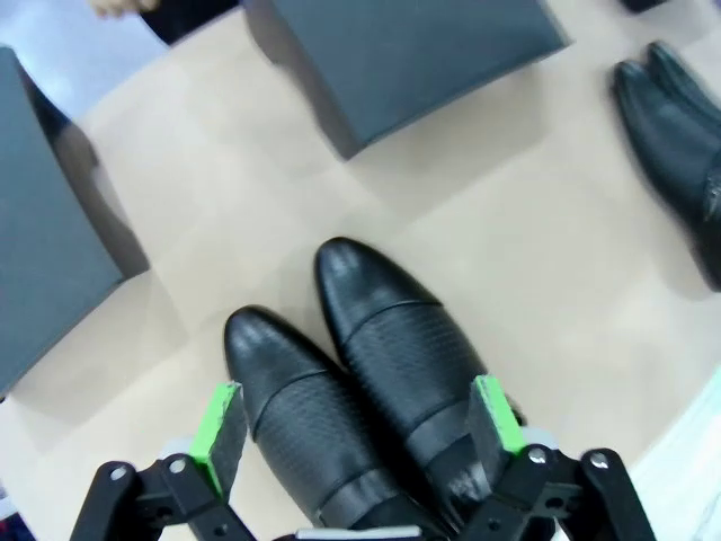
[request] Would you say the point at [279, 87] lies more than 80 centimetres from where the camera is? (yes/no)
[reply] No.
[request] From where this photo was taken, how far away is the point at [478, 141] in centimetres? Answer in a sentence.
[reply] It's 32.6 centimetres away.
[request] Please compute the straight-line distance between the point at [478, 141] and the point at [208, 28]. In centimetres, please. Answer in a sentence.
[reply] It comes to 28.0 centimetres.
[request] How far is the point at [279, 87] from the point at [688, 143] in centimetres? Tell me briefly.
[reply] Best guess: 38.7 centimetres.
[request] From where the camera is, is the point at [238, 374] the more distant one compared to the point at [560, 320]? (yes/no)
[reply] No.
